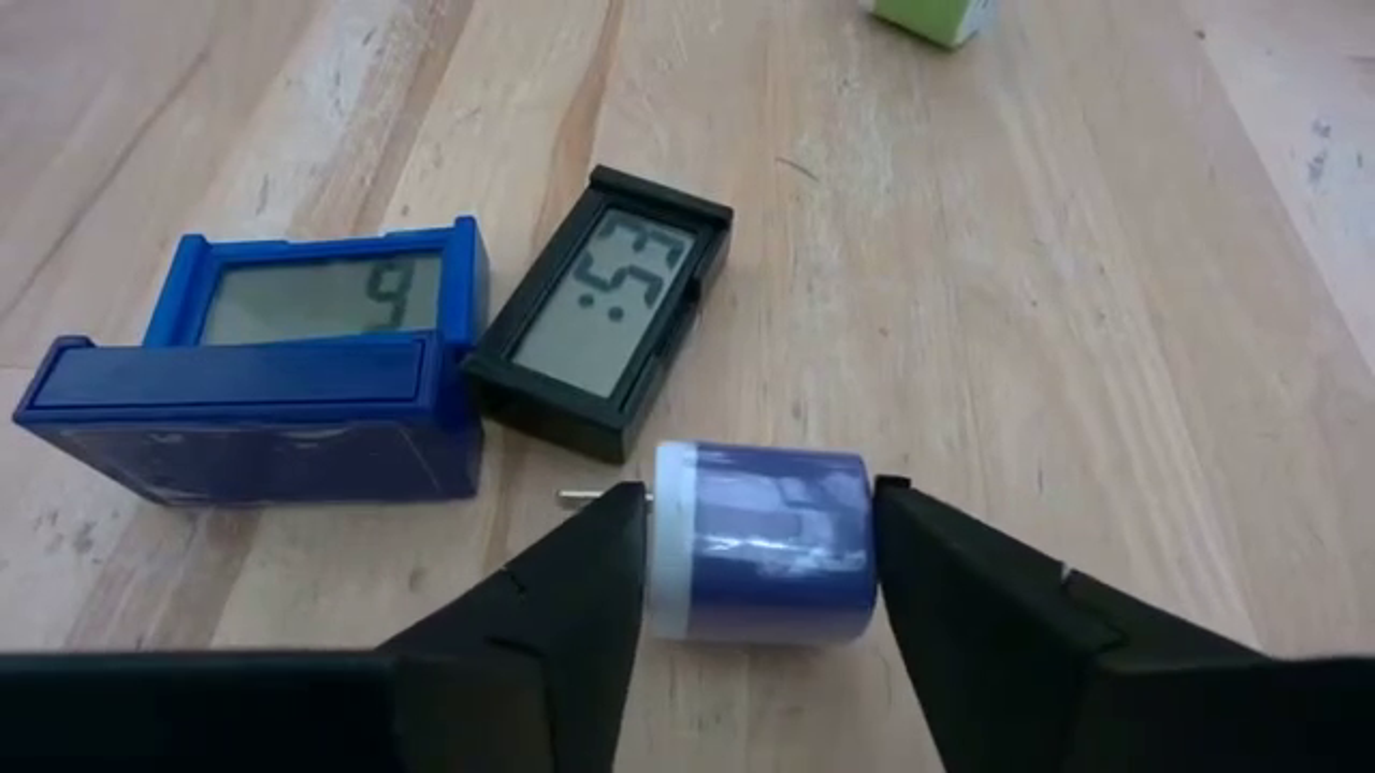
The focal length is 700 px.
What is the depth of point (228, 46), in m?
0.205
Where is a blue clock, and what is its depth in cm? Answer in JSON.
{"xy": [284, 398], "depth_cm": 10.6}
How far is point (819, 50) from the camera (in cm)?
21.4
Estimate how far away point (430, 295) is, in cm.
14.2
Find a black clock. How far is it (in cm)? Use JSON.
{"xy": [566, 368], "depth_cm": 13.6}
